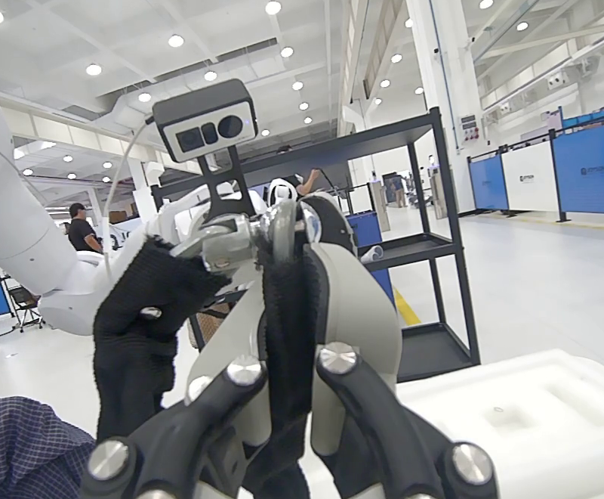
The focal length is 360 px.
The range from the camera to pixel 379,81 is 21.4 feet.
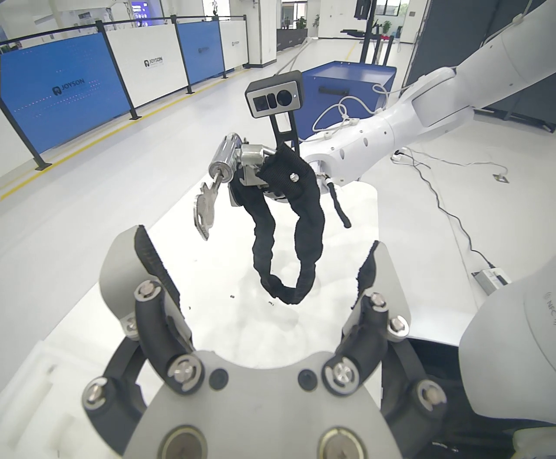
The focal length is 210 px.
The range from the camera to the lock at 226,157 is 0.5 feet.
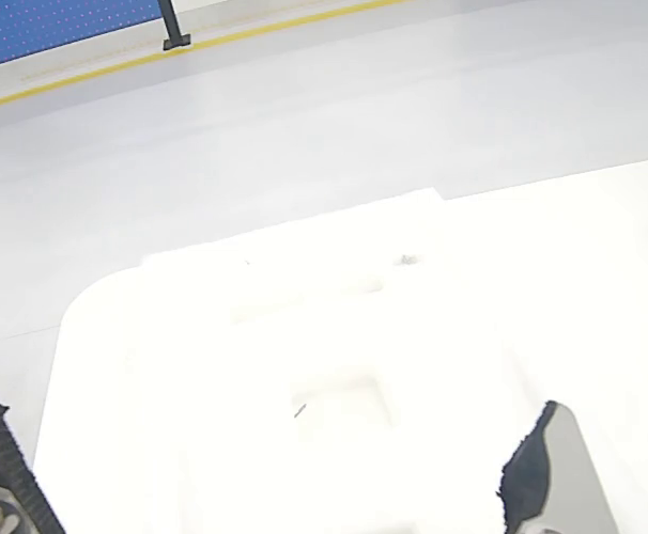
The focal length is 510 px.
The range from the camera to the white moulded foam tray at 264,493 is 0.7 feet.
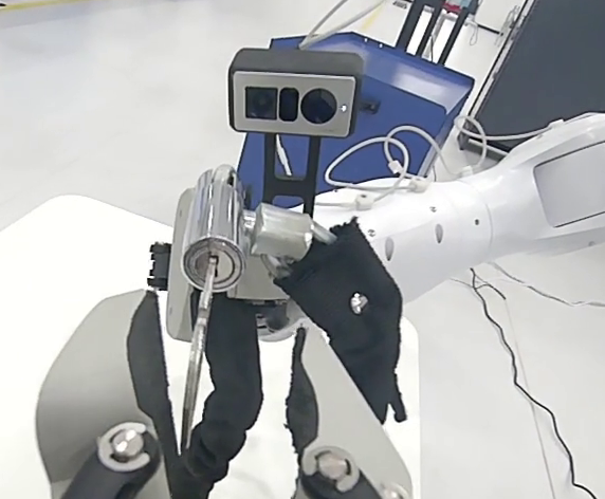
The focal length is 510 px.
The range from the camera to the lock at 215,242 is 0.5 feet.
